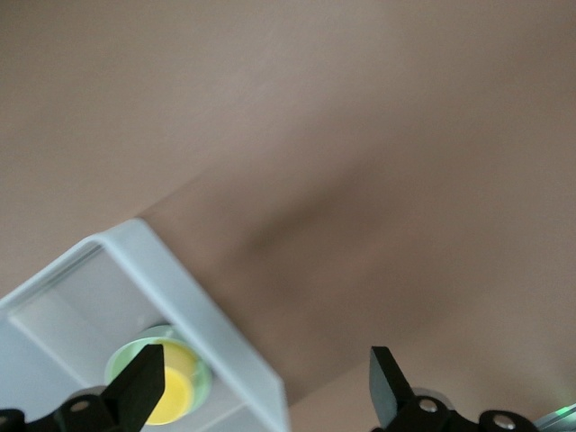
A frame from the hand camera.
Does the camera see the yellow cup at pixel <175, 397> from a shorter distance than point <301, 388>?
yes
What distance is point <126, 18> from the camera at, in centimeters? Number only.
34.9
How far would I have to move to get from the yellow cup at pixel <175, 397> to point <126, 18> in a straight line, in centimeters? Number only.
40.7
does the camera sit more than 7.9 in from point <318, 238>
yes
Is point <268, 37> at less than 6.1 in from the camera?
no
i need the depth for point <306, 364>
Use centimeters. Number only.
48.8
